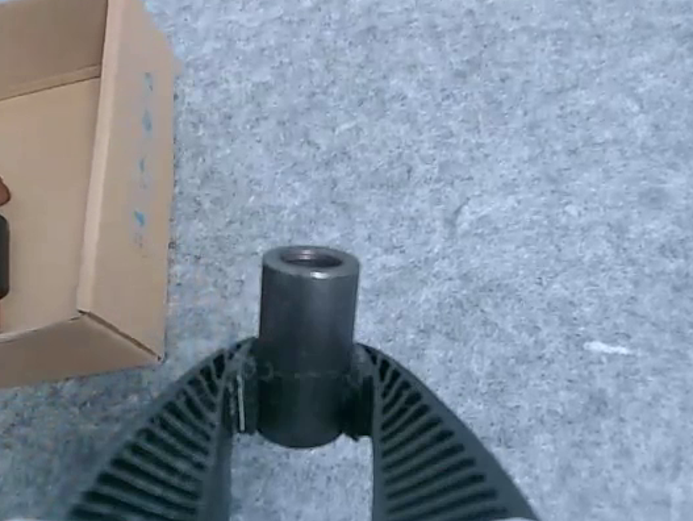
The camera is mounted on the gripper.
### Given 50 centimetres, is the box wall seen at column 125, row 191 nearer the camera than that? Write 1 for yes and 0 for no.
1

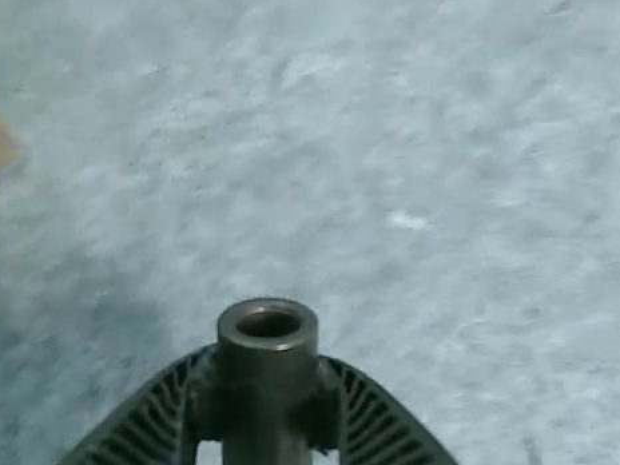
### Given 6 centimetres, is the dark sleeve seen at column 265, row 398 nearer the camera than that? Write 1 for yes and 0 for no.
0

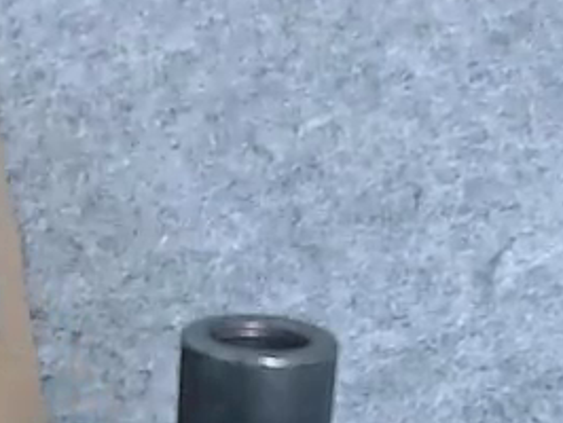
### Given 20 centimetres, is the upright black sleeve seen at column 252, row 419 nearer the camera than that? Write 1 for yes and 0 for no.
1

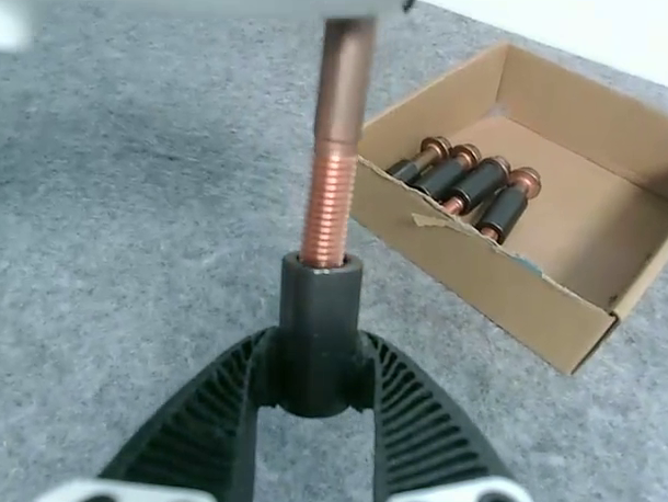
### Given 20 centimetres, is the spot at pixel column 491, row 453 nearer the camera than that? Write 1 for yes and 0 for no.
1

